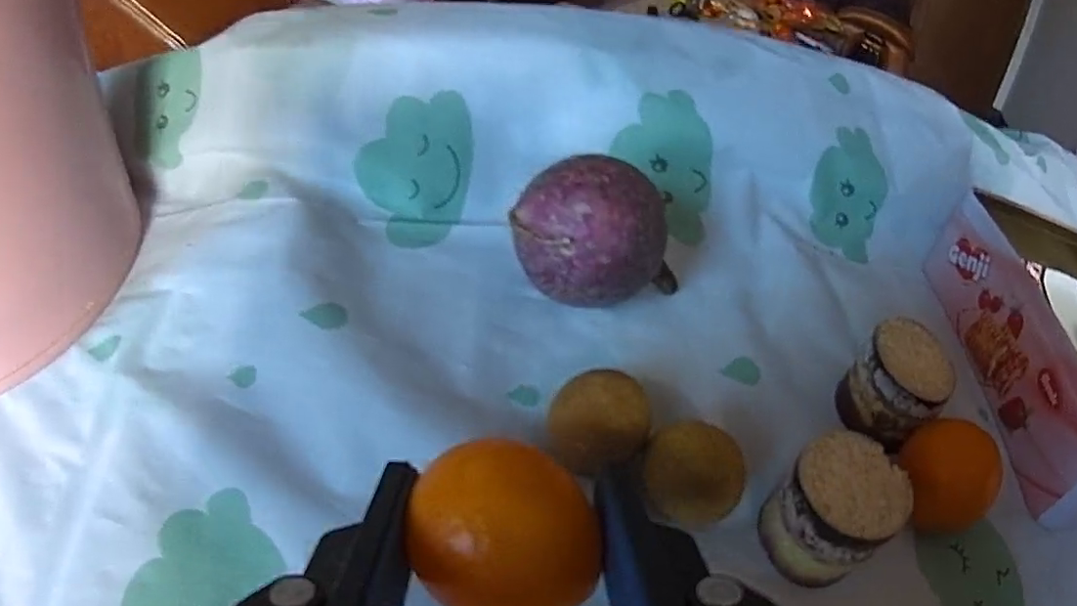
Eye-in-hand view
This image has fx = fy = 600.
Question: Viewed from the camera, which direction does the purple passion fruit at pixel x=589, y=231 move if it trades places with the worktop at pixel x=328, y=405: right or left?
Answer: Left.

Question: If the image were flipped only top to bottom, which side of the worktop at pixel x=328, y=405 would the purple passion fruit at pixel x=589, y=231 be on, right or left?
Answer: Right.

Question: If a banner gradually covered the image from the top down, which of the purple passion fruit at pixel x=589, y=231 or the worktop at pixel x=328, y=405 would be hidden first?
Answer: The purple passion fruit.

